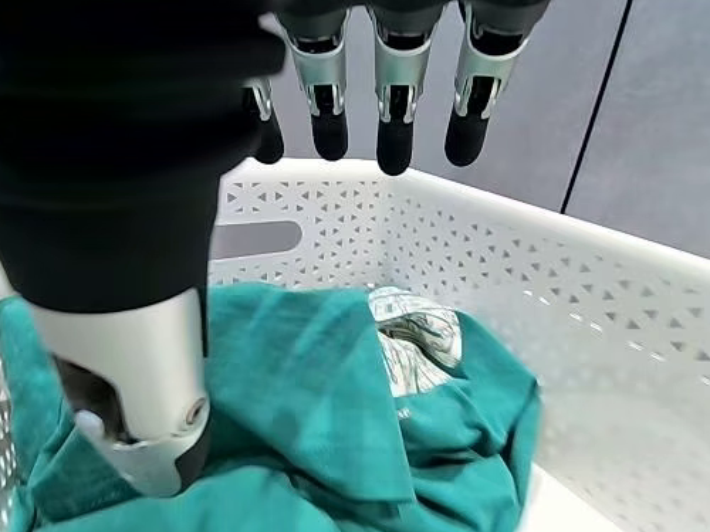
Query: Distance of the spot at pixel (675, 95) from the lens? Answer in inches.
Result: It's roughly 15.8 inches from the lens.
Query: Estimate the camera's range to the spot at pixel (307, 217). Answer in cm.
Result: That's 31.8 centimeters.
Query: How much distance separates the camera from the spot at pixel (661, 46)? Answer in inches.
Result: 15.8 inches from the camera.
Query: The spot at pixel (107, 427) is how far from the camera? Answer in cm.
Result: 6.5 centimeters.
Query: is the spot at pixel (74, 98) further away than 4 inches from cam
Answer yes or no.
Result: no
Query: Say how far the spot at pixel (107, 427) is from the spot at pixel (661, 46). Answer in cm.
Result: Approximately 49.8 centimeters.
